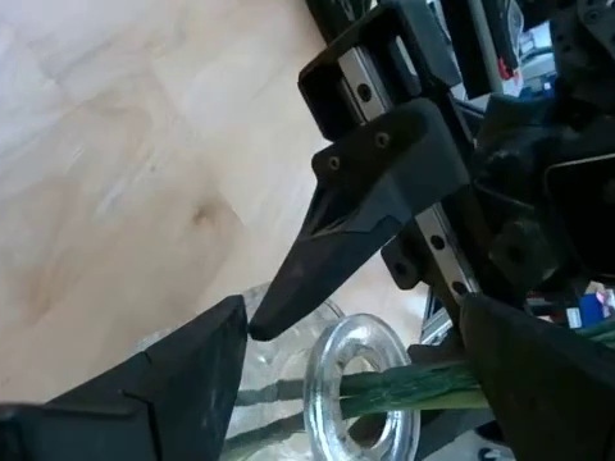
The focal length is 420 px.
[INFO] the point at 82,352 z-depth: 142 millimeters
[INFO] dist the point at 22,85 to the point at 50,272: 64 millimeters
[INFO] the point at 419,153 distance to camera: 120 millimeters
[INFO] depth separation the point at 208,72 to the point at 285,106: 51 millimeters
[INFO] camera-to-point at 24,178 distance: 137 millimeters
[INFO] the point at 22,85 depth: 141 millimeters
